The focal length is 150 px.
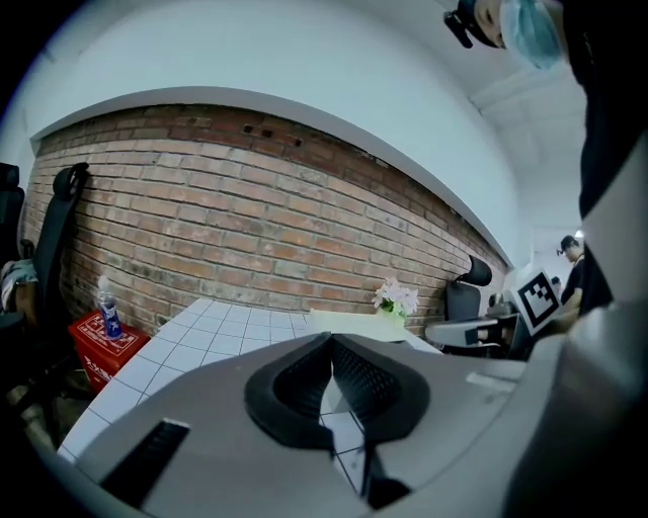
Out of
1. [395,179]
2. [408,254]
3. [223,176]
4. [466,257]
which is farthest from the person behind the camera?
[466,257]

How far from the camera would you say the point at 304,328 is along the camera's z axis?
0.452 metres

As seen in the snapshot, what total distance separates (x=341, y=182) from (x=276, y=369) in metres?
0.611

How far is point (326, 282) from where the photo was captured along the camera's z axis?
57.5 cm

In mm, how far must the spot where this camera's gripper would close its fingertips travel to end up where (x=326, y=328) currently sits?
247

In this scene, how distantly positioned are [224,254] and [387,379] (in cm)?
54.4

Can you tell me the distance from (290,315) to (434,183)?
33.00 inches

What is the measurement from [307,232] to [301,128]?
412 millimetres

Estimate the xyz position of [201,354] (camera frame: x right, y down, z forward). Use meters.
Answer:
(-0.243, 0.190, 0.221)

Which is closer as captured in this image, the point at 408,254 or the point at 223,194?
the point at 223,194

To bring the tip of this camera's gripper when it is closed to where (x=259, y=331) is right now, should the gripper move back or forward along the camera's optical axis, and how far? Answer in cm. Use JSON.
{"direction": "forward", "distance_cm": 26.1}

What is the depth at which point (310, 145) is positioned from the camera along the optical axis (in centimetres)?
50.3

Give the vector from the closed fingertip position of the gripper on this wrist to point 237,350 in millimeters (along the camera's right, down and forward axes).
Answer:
(-199, 147, 164)

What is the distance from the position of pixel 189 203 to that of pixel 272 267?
36.6 cm

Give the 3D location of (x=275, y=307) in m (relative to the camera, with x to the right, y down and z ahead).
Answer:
(-0.180, 0.177, 0.523)

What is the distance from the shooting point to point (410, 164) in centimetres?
51.7

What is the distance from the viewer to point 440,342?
0.159 m

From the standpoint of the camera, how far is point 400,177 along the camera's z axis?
0.641 meters

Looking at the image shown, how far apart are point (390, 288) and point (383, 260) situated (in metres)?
0.170

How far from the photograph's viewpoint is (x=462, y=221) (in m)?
0.848

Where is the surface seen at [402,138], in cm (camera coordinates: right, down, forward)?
(29.3, -46.1, 46.0)

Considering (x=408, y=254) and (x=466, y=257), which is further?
(x=466, y=257)

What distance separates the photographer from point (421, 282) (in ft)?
2.457

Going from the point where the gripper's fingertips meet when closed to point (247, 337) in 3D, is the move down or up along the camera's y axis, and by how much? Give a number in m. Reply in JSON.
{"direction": "down", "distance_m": 0.143}

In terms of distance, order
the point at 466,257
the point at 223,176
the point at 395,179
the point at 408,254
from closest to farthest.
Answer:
the point at 223,176 < the point at 395,179 < the point at 408,254 < the point at 466,257

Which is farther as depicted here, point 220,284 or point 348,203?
point 348,203

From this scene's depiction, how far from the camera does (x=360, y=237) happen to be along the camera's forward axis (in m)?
0.603
